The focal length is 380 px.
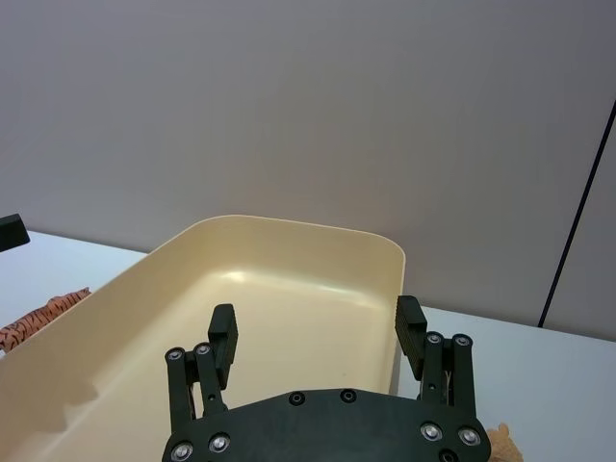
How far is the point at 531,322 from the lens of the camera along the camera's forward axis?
0.428 m

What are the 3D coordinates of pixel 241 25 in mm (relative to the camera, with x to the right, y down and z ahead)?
(-69, -205, 375)

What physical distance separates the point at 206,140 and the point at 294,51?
0.145m

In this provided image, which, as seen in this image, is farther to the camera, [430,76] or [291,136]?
[291,136]

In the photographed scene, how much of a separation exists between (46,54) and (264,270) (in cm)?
36.7

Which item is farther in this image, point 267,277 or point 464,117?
point 267,277

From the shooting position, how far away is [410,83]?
0.356 meters

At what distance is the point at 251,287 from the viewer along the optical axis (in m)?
0.457

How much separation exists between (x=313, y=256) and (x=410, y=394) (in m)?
0.188

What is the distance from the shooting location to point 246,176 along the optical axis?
0.449 metres

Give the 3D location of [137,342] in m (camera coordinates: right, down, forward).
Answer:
(-0.169, 0.109, 0.367)

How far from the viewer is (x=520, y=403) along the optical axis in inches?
12.89

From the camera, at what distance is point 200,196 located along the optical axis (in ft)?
1.573

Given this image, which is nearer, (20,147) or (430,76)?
(430,76)

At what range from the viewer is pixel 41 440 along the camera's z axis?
278mm

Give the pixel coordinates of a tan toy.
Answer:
(500,444)

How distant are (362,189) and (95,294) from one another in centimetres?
27.8

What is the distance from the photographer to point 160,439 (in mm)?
288
